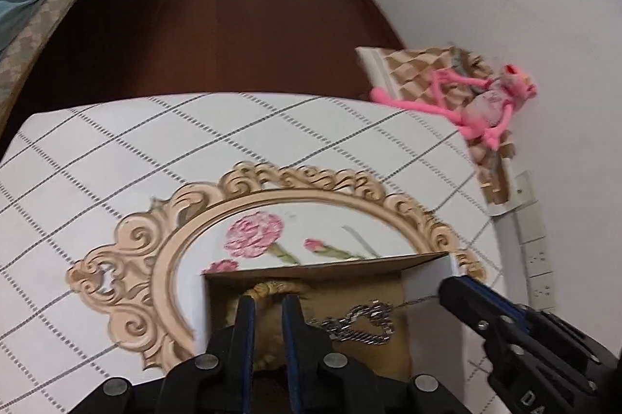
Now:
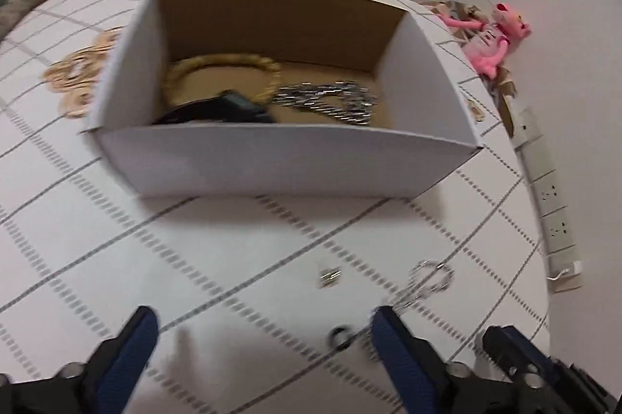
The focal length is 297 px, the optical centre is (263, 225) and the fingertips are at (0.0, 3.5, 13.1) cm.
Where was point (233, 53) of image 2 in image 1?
[272, 284]
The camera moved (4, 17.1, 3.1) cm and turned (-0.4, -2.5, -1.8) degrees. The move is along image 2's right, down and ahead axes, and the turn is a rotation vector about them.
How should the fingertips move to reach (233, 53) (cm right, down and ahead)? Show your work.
In image 1: (272, 284)
Lens distortion: too large to triangulate
Estimated depth ≈ 19.1 cm
Right of the camera ≈ -2.2 cm
Down from the camera ≈ -12.6 cm
From the fingertips = (right, down, depth) − fingertips = (-2.2, -12.6, 19.1) − (0.0, 3.5, 13.1) = (-2.2, -16.1, 6.0) cm
Between the fingers? no
